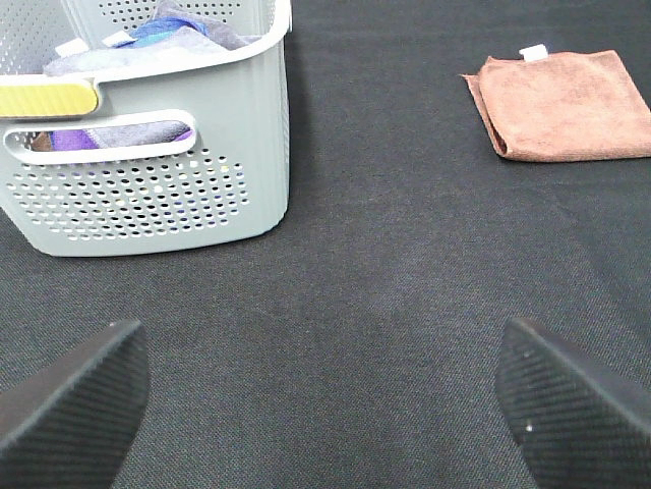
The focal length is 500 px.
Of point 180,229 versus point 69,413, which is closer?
point 69,413

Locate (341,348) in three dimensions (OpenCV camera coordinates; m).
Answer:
(0.013, 0.094, 0.372)

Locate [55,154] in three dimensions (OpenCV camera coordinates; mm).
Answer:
(-173, -44, 328)

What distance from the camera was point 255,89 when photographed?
1.043ft

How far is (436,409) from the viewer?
0.344m

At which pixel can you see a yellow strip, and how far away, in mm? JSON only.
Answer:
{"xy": [46, 99], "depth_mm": 289}

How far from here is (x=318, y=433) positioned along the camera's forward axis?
1.101 ft

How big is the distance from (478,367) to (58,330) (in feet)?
1.034

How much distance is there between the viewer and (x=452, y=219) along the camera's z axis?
44.9cm

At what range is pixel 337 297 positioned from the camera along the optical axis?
39.9 cm

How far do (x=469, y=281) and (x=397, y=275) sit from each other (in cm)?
5.8

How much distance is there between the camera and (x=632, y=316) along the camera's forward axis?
38.5 cm

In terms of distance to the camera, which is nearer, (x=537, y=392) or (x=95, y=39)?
(x=537, y=392)

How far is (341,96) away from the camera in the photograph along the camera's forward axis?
567 millimetres

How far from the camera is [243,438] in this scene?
0.334 meters

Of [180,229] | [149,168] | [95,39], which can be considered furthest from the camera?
[95,39]

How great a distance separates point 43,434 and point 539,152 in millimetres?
487

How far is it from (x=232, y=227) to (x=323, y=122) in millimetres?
182
